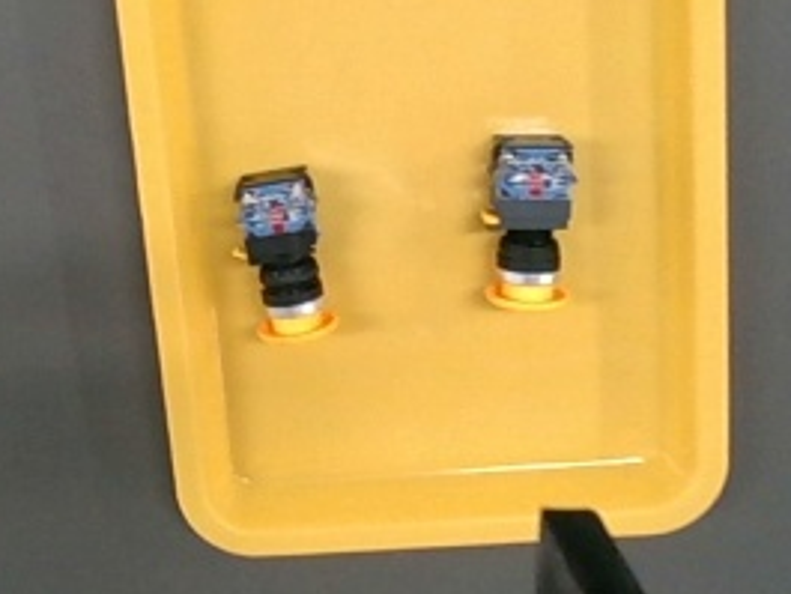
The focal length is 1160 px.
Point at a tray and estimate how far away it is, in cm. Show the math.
Location: (341, 13)
Opposite edges: (140, 210), (724, 174)
Span in the image = sqrt((724 - 140)**2 + (210 - 174)**2) = 585 px
Actual span ~ 26.5 cm
Distance = focal length * actual span / span in the image = 1160 * 26.5 / 585 = 52.5 cm
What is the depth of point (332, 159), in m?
0.549
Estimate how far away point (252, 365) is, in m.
0.575
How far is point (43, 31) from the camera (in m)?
0.548
